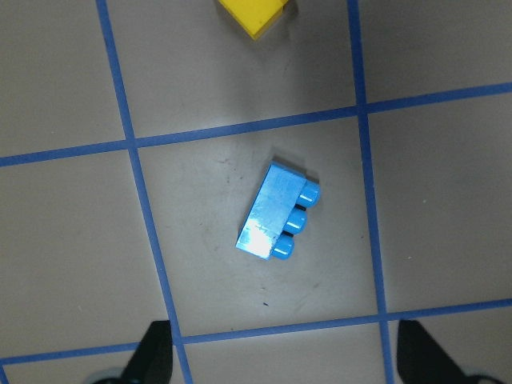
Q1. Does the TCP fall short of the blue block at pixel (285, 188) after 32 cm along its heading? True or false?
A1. false

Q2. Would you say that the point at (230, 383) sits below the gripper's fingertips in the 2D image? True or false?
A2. True.

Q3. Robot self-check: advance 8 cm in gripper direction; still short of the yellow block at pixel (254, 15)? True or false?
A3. true

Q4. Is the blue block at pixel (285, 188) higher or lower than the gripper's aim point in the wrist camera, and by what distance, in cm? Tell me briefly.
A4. Offset is 3.9 cm up.

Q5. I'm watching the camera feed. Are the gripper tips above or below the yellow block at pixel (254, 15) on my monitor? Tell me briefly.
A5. The gripper tips appear below the yellow block at pixel (254, 15) in the camera image.

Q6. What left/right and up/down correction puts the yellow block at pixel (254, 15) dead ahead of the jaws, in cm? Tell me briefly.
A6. You'd go 1.7 cm to the left and 19.4 cm up.

